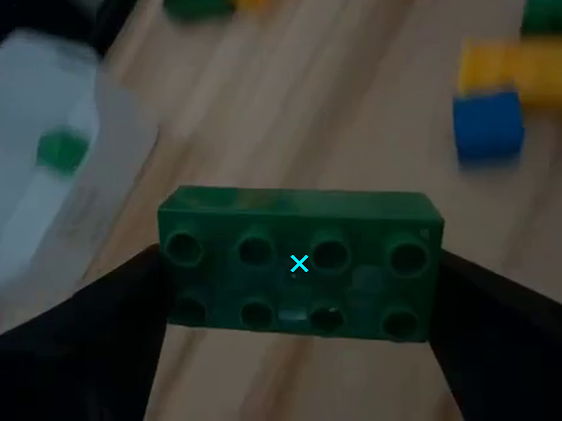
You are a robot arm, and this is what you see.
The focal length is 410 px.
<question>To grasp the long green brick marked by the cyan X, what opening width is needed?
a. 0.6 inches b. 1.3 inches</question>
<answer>b. 1.3 inches</answer>
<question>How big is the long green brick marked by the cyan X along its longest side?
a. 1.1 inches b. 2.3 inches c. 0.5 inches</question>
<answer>b. 2.3 inches</answer>
